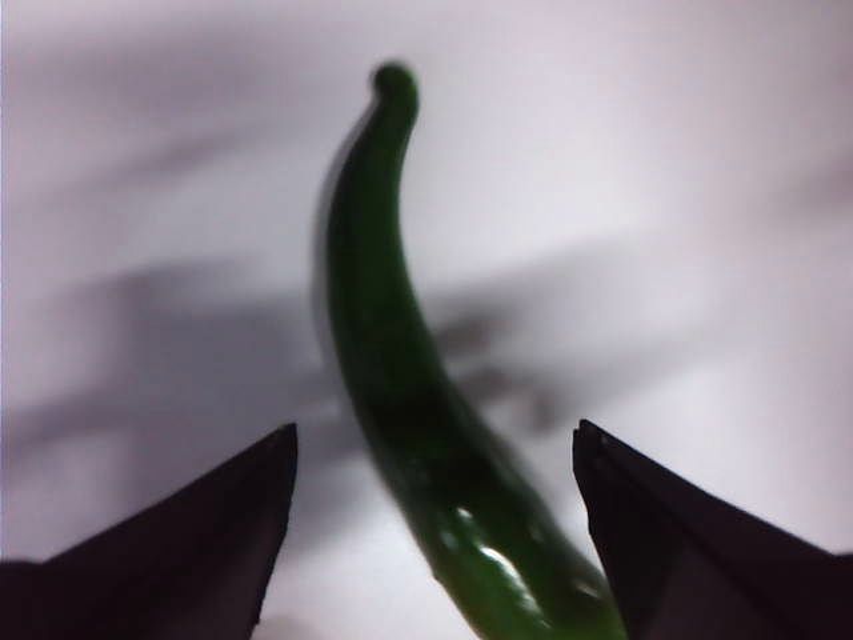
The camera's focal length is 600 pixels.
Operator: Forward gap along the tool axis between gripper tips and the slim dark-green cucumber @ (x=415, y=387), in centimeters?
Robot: roughly 1.8 cm
